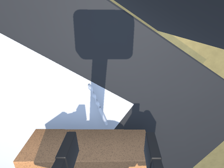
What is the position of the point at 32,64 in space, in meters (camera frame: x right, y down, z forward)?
(-0.098, -0.025, 0.174)

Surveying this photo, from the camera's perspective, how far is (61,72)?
0.178 meters

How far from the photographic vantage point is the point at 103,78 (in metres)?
0.182

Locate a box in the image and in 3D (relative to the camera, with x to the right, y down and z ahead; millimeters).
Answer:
[93, 159], at (-22, 92, 176)

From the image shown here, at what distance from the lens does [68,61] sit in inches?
6.79

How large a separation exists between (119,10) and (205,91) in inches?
6.45

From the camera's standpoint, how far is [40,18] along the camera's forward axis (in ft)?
0.494

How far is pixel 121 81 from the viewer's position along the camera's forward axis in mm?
184

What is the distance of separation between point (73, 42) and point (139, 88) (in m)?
0.104

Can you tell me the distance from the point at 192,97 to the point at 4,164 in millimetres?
330

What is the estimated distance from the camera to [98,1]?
14.2cm

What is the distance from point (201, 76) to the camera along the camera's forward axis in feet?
0.589

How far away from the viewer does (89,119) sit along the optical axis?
212 mm

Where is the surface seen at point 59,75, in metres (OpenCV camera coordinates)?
(-0.068, -0.011, 0.181)
